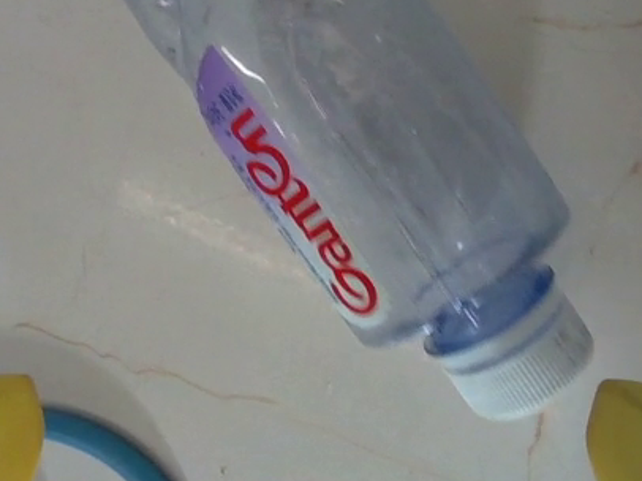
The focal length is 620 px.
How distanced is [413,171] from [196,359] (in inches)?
4.36

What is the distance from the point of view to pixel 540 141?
0.510ft

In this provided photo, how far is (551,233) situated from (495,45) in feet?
0.17

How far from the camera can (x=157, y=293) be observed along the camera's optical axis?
197mm

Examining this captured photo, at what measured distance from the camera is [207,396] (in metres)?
0.20

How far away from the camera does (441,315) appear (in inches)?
4.85

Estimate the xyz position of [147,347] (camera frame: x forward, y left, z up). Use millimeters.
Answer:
(203, 56, -34)

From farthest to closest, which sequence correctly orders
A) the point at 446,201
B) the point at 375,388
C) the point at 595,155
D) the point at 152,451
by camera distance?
1. the point at 152,451
2. the point at 375,388
3. the point at 595,155
4. the point at 446,201

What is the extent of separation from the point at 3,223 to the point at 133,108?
0.07m

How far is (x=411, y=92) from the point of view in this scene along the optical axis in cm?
12.1

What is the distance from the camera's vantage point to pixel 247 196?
0.591 ft

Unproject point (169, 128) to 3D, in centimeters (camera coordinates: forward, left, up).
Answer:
(18.0, 4.5, 3.3)

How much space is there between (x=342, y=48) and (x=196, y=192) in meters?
0.08

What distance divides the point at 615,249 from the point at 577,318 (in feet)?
0.11

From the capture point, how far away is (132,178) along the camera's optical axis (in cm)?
18.8

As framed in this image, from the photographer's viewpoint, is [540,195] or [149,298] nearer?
[540,195]

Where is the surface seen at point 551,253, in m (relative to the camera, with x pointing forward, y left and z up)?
(0.162, -0.059, -0.003)

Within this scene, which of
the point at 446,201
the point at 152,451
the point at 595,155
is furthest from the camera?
the point at 152,451

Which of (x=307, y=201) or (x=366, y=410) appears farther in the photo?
(x=366, y=410)

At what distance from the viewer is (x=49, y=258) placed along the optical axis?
204 mm

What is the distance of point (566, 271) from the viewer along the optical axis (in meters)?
0.16

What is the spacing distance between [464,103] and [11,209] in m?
0.15

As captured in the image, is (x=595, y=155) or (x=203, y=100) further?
(x=595, y=155)
